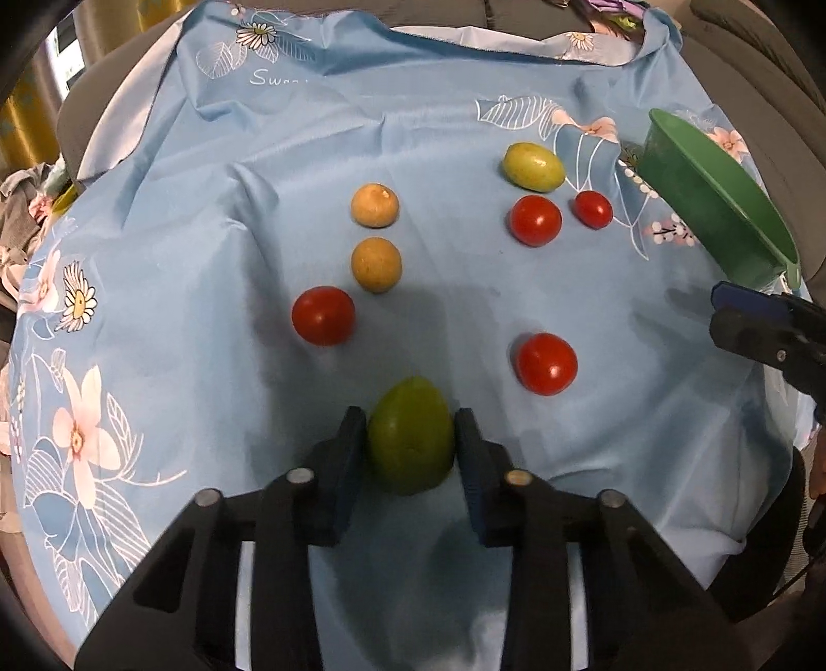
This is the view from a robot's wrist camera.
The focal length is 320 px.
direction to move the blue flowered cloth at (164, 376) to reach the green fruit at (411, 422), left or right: right
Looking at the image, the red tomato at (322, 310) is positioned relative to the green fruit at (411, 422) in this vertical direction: up.
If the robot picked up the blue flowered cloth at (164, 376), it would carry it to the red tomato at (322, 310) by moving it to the right in the frame.
